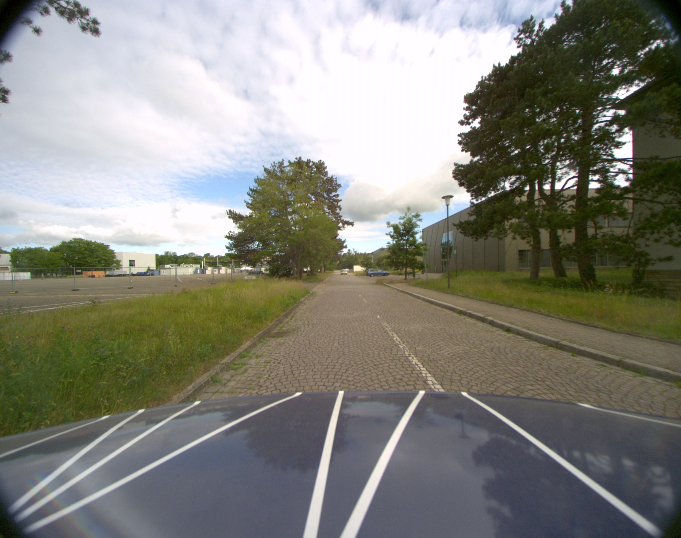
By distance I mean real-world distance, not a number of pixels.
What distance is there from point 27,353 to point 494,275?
30408 mm

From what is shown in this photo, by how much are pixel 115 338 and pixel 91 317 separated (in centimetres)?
311

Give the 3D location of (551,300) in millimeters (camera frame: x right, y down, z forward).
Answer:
(7753, 1078, 8849)

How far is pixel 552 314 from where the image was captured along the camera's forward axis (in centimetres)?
696

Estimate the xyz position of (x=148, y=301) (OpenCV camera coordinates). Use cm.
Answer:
(-799, 125, 989)

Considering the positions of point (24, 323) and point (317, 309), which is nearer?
point (24, 323)

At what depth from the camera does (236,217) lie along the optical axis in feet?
117

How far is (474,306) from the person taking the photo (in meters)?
9.29

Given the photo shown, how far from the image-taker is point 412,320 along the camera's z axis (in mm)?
7440

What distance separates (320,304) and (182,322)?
6195mm

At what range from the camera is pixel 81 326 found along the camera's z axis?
5742 mm

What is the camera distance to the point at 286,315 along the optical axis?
8.82m

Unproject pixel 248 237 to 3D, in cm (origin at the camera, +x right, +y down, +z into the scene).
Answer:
(-1334, -488, 3403)

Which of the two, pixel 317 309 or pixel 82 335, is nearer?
pixel 82 335

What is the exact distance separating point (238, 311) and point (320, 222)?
19736 millimetres

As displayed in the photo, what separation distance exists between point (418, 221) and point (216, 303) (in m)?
21.5

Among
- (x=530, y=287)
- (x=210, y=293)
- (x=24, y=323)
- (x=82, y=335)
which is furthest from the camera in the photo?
(x=530, y=287)

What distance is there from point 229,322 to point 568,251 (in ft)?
51.4

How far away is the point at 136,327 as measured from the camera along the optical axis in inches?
230

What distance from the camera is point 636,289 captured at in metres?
15.0

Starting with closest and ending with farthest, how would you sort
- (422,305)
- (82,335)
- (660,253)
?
1. (82,335)
2. (422,305)
3. (660,253)

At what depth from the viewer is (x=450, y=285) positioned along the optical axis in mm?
13624

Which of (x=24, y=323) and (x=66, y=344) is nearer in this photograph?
(x=66, y=344)
